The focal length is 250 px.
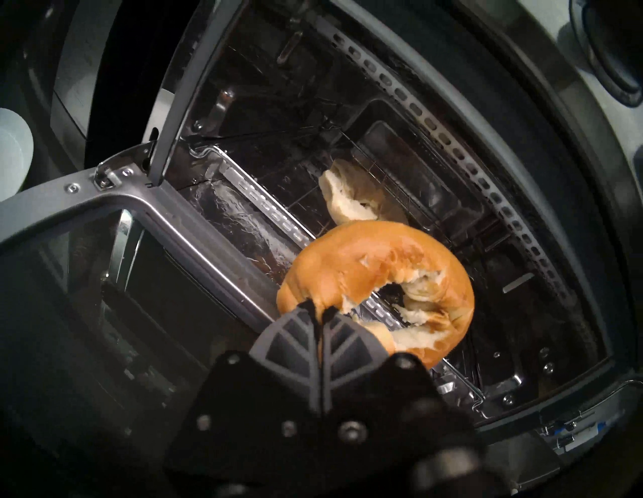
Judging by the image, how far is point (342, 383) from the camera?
6.7 centimetres

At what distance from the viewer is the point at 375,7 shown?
8.6 cm

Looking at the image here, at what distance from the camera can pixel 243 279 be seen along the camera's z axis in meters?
0.160

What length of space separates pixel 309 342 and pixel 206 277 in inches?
3.71

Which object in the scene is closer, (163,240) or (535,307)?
(163,240)

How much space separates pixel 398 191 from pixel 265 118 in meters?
0.279

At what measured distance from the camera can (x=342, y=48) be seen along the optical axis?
15.2cm

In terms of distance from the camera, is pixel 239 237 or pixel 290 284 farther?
pixel 239 237

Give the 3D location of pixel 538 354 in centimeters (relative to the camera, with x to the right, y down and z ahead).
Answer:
(19.0, 9.7, 17.3)

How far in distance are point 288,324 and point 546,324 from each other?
24.2 cm

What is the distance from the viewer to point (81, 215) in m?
0.119

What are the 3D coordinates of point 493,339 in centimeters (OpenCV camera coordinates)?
(17.8, 9.8, 22.4)

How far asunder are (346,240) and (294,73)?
0.163 meters

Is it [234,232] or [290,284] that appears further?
[234,232]

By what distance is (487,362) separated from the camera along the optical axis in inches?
8.22

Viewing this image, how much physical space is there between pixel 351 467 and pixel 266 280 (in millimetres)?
137

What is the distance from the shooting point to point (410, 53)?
0.300 ft

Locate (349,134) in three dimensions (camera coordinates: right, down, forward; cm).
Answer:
(5.1, -17.8, 39.0)

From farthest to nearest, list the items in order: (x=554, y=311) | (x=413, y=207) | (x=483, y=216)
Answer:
(x=413, y=207), (x=483, y=216), (x=554, y=311)

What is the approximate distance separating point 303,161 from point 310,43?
0.636 feet

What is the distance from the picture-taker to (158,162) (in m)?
0.157

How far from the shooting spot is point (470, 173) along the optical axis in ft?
0.531

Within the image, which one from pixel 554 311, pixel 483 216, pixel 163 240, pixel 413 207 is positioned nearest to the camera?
pixel 163 240
